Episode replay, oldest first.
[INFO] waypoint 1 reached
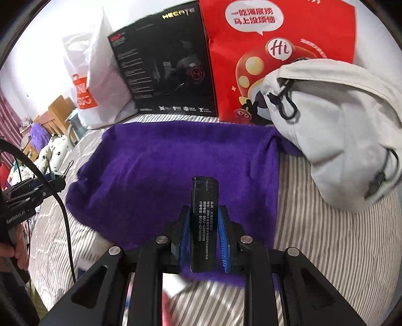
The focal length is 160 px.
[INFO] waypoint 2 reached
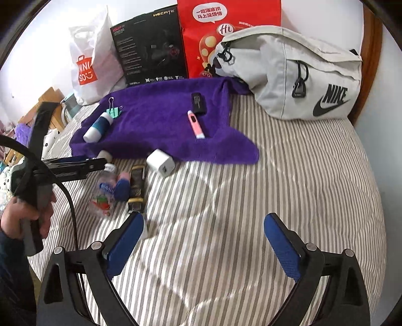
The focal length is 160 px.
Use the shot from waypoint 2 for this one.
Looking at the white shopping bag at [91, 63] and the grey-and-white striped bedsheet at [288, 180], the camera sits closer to the grey-and-white striped bedsheet.
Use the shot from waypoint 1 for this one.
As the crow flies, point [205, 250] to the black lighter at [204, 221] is 0.023 metres.
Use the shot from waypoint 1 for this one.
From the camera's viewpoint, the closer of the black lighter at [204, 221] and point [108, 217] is the black lighter at [204, 221].
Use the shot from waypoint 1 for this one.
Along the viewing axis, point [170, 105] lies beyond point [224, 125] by 0.083 metres.
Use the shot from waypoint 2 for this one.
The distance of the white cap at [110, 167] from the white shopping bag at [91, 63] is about 0.356 metres.
